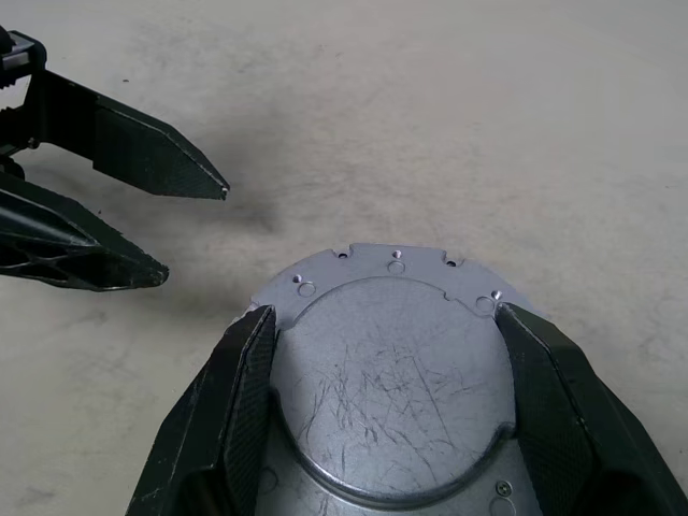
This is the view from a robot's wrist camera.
Q: How far away does the lid @ (392, 399) sit from the point where this was shot?
A) 5 cm
B) 9 cm
A: B
Q: At what distance from the camera does the spot at pixel (512, 302) appear?
A) 6 cm
B) 11 cm
A: B
Q: please estimate depth for the spot at pixel (441, 257)
A) 44 cm
B) 6 cm
C) 12 cm
D) 23 cm
A: C
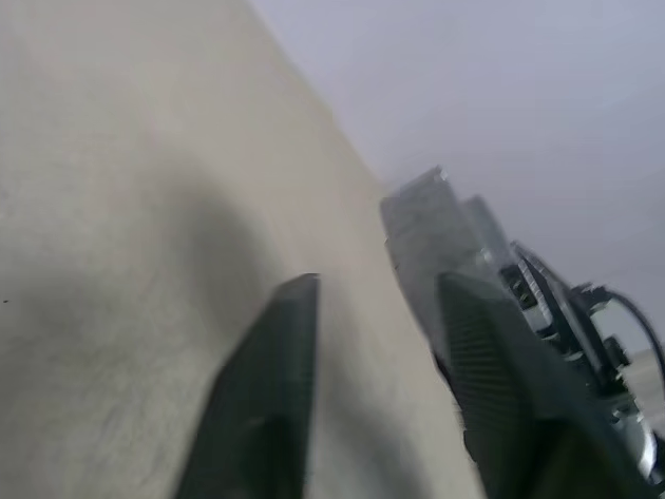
Q: How far away does the spot at pixel (134, 482) sit from the point where this was shot?
A) 6 cm
B) 12 cm
C) 3 cm
D) 26 cm
A: B
Q: At what distance from the camera does the spot at pixel (450, 292) appear?
A) 30 cm
B) 17 cm
C) 10 cm
D) 5 cm
A: C
Q: please estimate depth for the housing @ (434, 232)
A) 20 cm
B) 5 cm
C) 13 cm
D) 8 cm
A: C
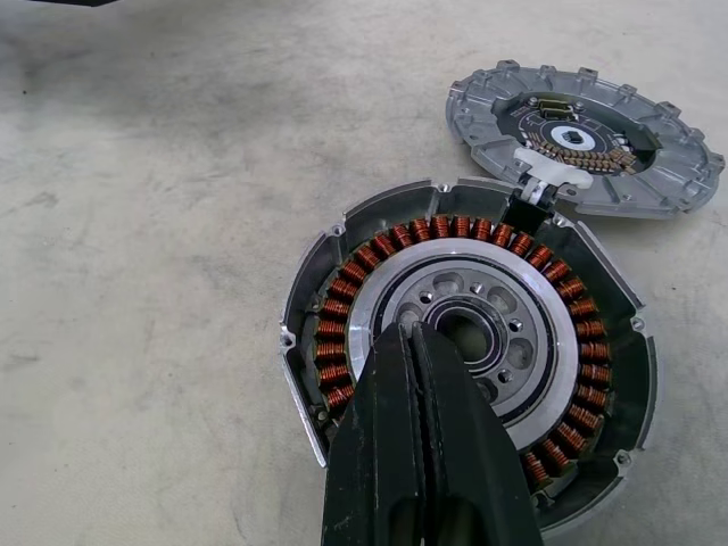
Q: How far away does the housing @ (631, 393) sit from the point where this was shot?
A) 11 cm
B) 6 cm
A: A
Q: At what distance from the camera does the spot at pixel (257, 47) appear?
A) 10 cm
B) 20 cm
A: B
Q: please estimate depth for the spot at pixel (345, 374)
A) 16 cm
B) 10 cm
A: B
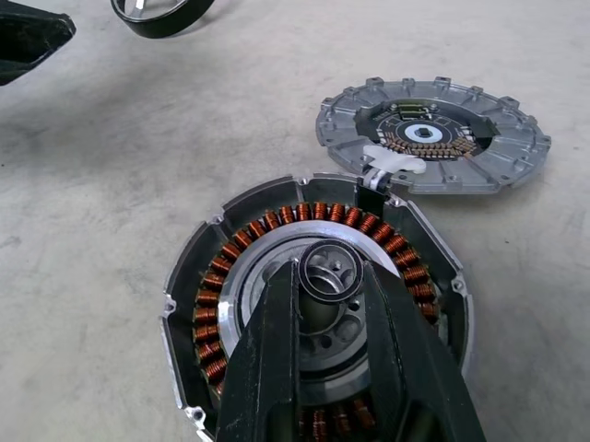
Q: How far away does the motor housing @ (314, 314) sit from the point where this was shot?
A) 34 cm
B) 18 cm
C) 64 cm
D) 10 cm
A: D
Q: At what distance from the camera does the spot at pixel (474, 288) appear?
A) 13 cm
B) 30 cm
C) 20 cm
D) 47 cm
A: A
Q: please estimate depth for the spot at pixel (381, 157)
A) 61 cm
B) 6 cm
C) 13 cm
D) 29 cm
A: C
